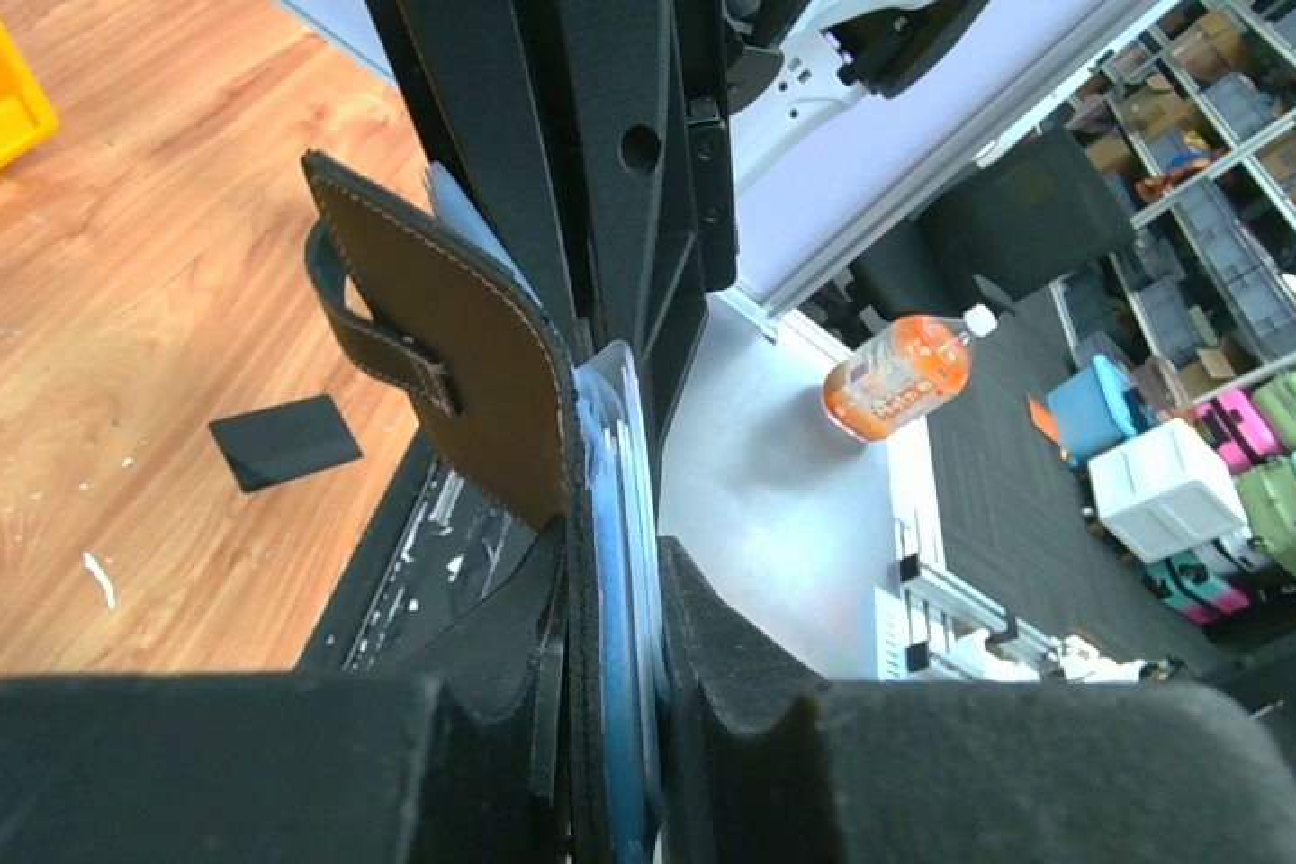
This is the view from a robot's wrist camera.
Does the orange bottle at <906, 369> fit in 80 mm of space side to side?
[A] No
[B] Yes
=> A
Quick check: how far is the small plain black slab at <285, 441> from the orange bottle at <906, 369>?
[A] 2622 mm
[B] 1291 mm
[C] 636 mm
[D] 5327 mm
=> C
